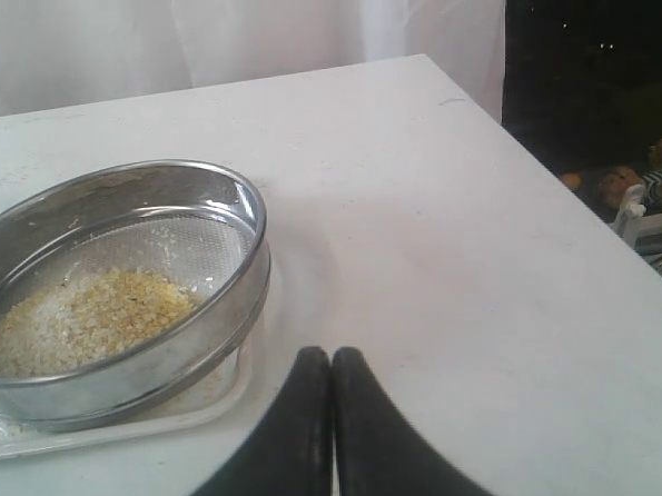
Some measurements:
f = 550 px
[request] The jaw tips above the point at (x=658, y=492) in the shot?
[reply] yes
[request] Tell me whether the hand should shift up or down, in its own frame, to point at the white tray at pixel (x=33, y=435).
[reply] down
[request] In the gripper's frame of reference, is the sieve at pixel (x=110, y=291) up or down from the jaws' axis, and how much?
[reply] 0.084 m down
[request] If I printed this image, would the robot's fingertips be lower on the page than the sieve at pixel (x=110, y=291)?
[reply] yes
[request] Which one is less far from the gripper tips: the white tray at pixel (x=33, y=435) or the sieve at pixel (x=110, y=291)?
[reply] white tray
